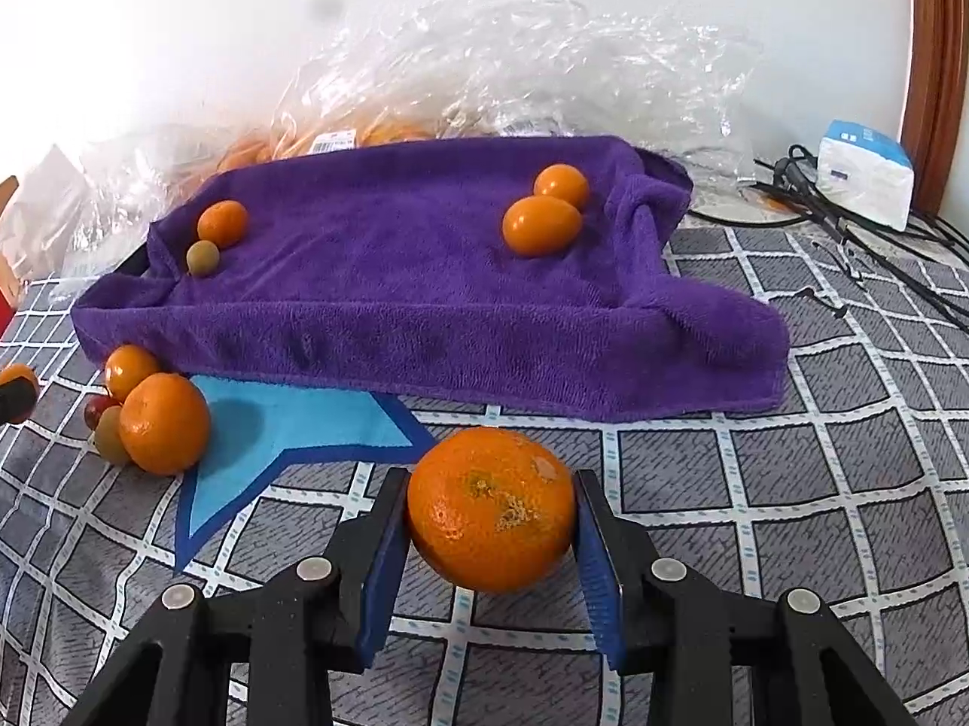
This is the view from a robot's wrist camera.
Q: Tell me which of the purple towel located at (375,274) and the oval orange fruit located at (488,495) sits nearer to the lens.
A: Closer: the oval orange fruit
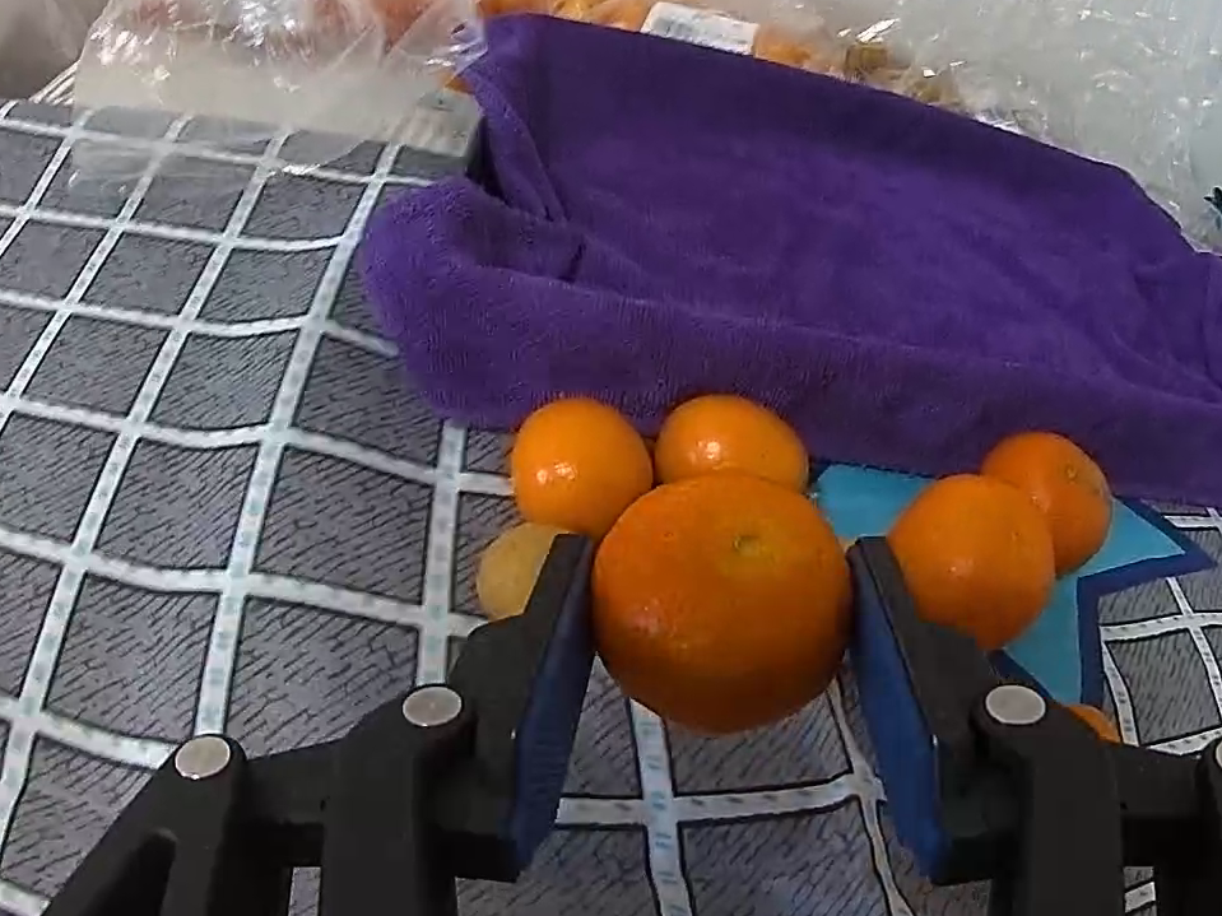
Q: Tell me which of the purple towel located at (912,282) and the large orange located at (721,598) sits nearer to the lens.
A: Closer: the large orange
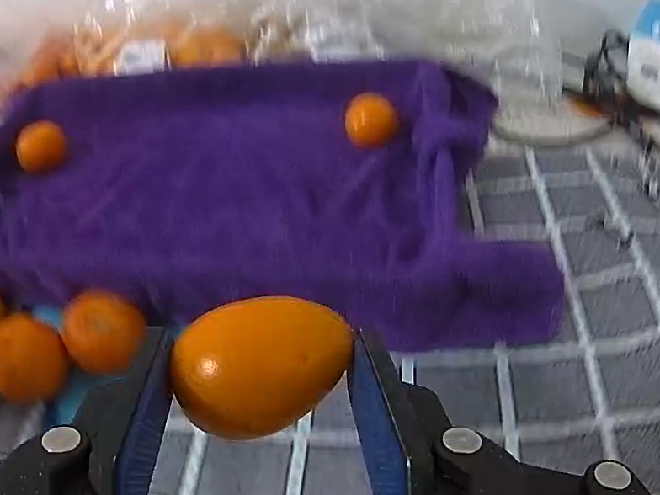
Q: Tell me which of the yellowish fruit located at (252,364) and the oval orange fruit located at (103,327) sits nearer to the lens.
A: Closer: the yellowish fruit
